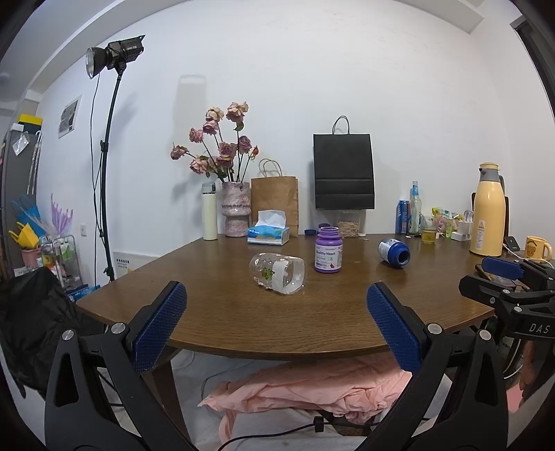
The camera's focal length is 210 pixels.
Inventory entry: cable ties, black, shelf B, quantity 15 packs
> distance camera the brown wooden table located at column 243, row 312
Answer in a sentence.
The camera is 0.301 metres from the brown wooden table located at column 243, row 312.
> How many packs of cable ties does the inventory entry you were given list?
15 packs
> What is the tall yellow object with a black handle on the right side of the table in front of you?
It is a thermos jug.
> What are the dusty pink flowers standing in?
A vase
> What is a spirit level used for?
It is used to check whether a surface is level or upright.
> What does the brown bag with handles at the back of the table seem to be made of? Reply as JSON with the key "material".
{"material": "paper"}
